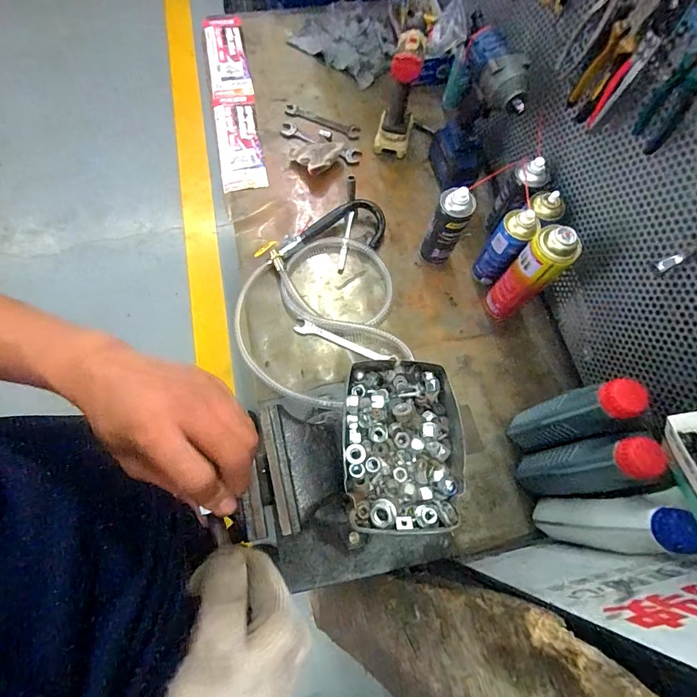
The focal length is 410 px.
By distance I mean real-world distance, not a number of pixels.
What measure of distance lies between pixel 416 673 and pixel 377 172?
0.94 metres

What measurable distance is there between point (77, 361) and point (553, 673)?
1.435 ft

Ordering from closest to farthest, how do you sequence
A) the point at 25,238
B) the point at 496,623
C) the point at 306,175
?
the point at 496,623 < the point at 306,175 < the point at 25,238

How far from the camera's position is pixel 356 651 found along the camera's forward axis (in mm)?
916

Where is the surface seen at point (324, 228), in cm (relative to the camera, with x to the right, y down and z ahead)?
(-5.2, -25.4, 85.7)

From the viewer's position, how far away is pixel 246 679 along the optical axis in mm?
226

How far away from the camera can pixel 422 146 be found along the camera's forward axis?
0.98 m

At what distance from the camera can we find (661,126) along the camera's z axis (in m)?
0.56

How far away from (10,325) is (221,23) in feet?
3.84

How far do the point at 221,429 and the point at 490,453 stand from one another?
0.59 metres

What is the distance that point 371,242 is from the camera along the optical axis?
86.6cm

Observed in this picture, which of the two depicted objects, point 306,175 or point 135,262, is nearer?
point 306,175

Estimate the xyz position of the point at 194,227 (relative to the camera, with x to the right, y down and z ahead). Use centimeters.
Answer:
(-67.1, -52.5, 173.4)

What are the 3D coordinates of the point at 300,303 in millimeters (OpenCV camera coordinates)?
(-96, -91, 806)

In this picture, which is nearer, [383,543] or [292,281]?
[383,543]

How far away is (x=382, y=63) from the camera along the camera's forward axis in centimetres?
105.8

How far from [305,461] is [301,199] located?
0.63 m

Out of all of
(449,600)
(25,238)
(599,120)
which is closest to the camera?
(449,600)

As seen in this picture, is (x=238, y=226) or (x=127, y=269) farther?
(x=127, y=269)

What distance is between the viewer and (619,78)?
58.3cm

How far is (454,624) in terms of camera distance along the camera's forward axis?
47.2 cm

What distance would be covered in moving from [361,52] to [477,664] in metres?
1.28

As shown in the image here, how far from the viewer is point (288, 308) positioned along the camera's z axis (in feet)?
2.62
